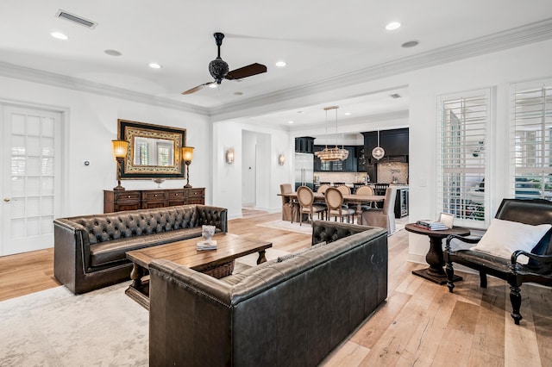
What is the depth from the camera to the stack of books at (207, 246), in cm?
309.1
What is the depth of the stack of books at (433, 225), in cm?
341.7
